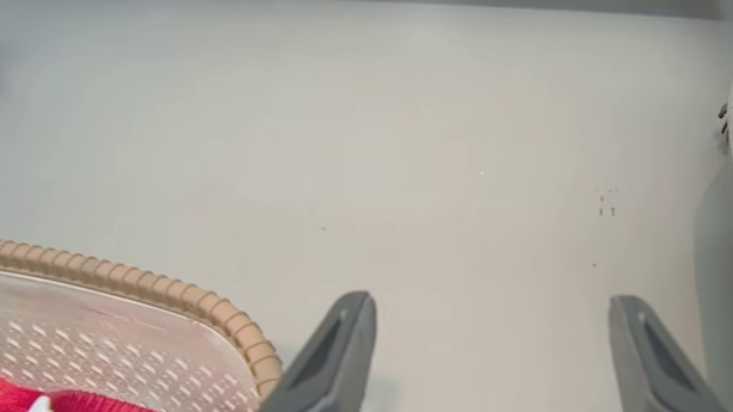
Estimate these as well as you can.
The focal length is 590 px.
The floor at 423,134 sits 19 in from the camera.
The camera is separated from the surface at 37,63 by 25 in.
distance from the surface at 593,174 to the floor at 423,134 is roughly 6 in
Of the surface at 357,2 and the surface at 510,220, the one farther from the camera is the surface at 357,2.
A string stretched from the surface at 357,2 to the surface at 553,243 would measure 14 in.
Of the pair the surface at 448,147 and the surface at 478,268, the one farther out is the surface at 448,147.
